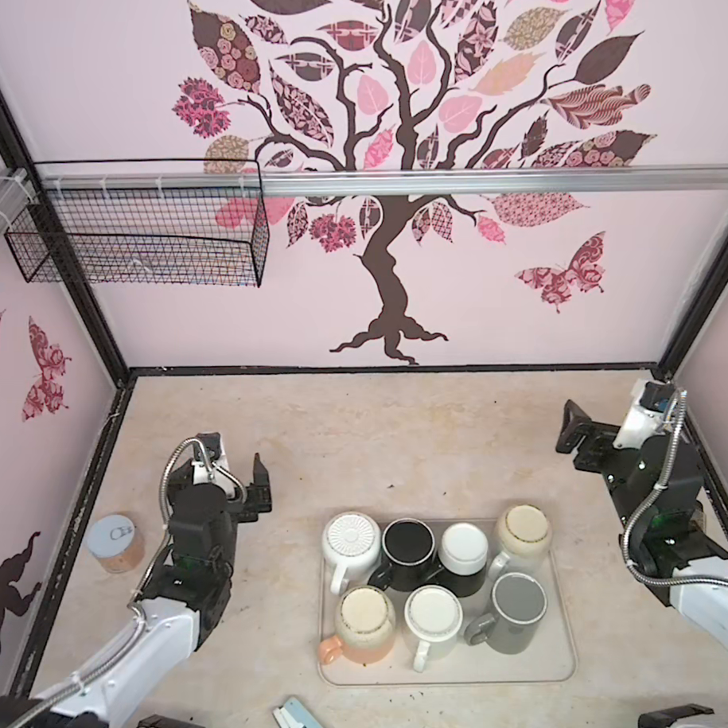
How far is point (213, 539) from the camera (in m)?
0.655
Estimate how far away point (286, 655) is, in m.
0.853
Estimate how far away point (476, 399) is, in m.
1.190
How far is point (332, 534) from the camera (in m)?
0.889
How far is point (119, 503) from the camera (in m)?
1.030
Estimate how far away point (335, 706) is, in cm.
81.5
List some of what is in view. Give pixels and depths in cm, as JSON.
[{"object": "white ribbed-bottom mug", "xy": [352, 542], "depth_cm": 88.0}, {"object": "peach orange mug", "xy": [366, 615], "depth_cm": 80.1}, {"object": "translucent plastic tray", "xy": [550, 656], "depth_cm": 85.5}, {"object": "cream beige mug", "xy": [523, 531], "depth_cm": 88.9}, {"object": "grey mug", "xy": [519, 601], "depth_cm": 79.2}, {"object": "orange tin can", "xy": [114, 540], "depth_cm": 91.9}]
